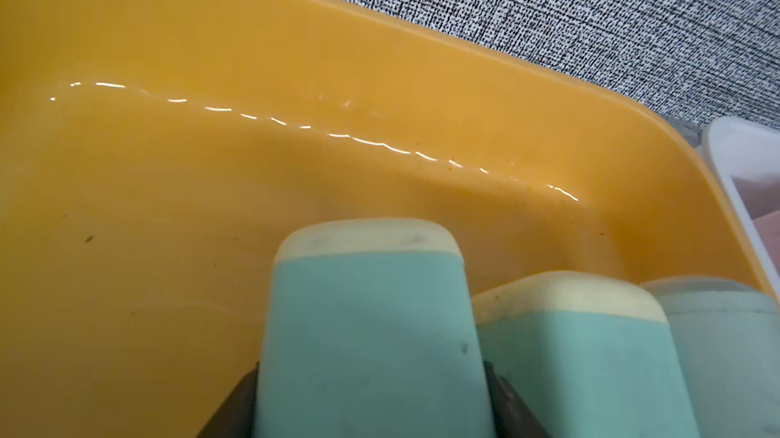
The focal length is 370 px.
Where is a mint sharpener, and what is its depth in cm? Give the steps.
Pixel: (366, 306)
Edges: (260, 363), (482, 363)
Apparent size = 482 − 260 = 222 px
Actual size ≈ 4.6 cm
Distance = focal length × actual size ÷ apparent size = 370 × 4.6 ÷ 222 = 7.7 cm
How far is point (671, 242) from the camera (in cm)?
20.0
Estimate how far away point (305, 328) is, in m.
0.077
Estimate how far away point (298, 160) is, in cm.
19.7
